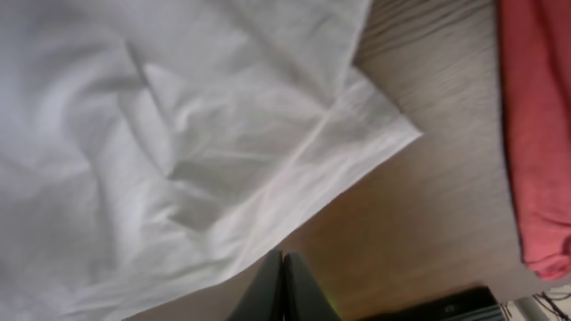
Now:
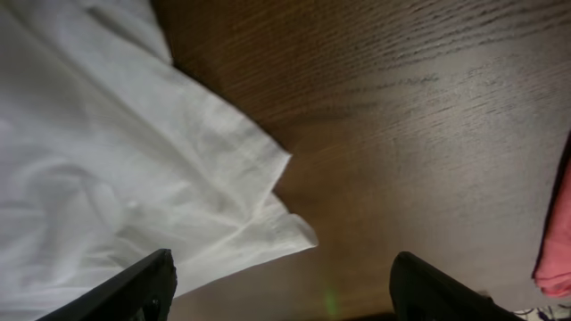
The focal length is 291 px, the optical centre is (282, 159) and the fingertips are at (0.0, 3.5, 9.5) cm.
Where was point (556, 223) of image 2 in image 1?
[523, 205]
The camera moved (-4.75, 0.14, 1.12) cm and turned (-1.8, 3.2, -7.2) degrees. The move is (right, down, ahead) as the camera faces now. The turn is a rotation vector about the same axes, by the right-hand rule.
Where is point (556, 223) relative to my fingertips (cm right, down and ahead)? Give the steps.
Match in image 1: (523, 205)
Lens distortion: small
With the camera's turn undone = (523, 205) rotated by (1.8, -3.2, 7.2) degrees = (489, 221)
Shift in x = 489 − 556 = -67 px
Pixels from centre = 489 − 282 = 207 px
Depth = (focal length × move right − pixels from centre × move ahead) ÷ shift = (291 × (-4.75) − 207 × 1.12) ÷ (-67) = (-1382.25 − 231.84) ÷ (-67) = -1614.09 ÷ (-67) = 24.1 cm
Right of the camera ≈ 23.0 cm
Down from the camera ≈ 5.4 cm
From the fingertips = (right, down, depth) − fingertips = (23.0, 5.4, 24.1) − (0.0, 3.5, 9.5) = (23.0, 1.9, 14.6) cm
Would the fingertips close on that exact spot? no
